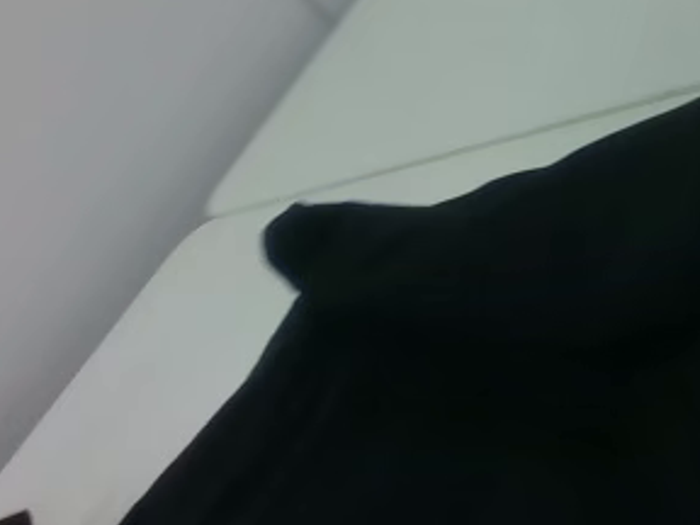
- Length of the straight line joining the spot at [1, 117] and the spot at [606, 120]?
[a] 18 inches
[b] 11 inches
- [a] 18 inches
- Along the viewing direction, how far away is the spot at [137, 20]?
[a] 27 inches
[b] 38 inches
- [b] 38 inches
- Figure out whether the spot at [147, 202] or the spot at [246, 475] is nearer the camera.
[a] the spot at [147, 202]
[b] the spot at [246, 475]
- [b] the spot at [246, 475]
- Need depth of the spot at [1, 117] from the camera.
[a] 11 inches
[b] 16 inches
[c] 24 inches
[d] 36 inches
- [d] 36 inches
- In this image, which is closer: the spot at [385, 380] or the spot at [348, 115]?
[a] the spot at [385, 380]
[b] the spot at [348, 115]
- [a] the spot at [385, 380]
